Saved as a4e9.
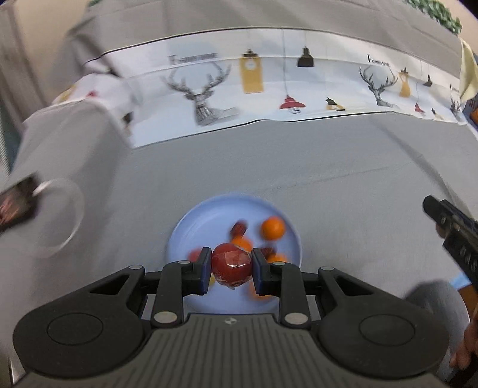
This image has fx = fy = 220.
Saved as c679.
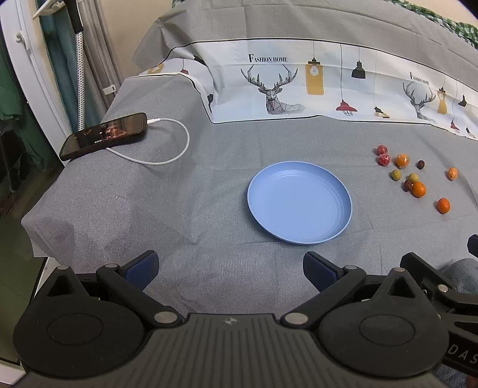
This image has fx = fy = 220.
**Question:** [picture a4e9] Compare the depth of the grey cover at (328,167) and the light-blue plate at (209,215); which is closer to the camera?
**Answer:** The light-blue plate is closest.

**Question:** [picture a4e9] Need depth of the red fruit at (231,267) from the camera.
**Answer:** Roughly 12.4 centimetres from the viewpoint.

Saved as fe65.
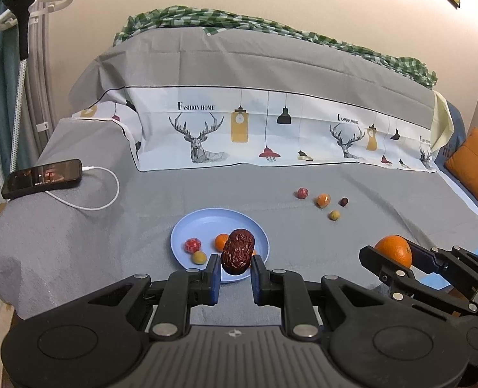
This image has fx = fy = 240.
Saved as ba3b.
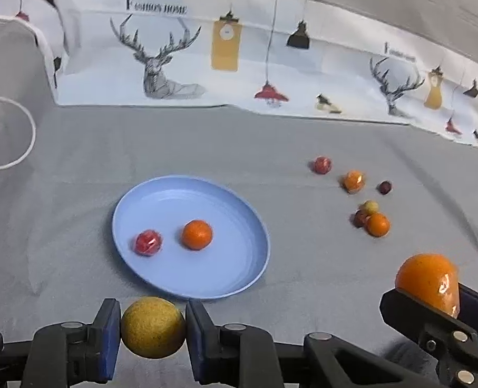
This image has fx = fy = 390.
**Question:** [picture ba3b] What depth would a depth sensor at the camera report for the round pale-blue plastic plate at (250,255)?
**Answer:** The depth is 49.5 centimetres.

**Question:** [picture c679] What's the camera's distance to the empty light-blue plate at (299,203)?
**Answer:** The depth is 40.5 centimetres.

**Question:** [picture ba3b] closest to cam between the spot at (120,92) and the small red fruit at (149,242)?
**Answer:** I'd say the small red fruit at (149,242).

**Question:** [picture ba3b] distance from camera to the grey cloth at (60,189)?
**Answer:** Estimated at 48.6 centimetres.

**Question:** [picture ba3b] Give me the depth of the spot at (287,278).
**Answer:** Approximately 49.3 centimetres.

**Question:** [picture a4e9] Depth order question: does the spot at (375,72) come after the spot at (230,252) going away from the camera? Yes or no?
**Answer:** Yes

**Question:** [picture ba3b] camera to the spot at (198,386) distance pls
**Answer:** Estimated at 36.4 centimetres.

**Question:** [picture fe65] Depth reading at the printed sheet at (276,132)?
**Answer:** About 85.7 centimetres.

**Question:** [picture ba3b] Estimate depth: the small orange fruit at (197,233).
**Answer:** Close to 47.3 centimetres.

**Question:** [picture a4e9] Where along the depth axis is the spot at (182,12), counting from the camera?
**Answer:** 41.3 centimetres, roughly.

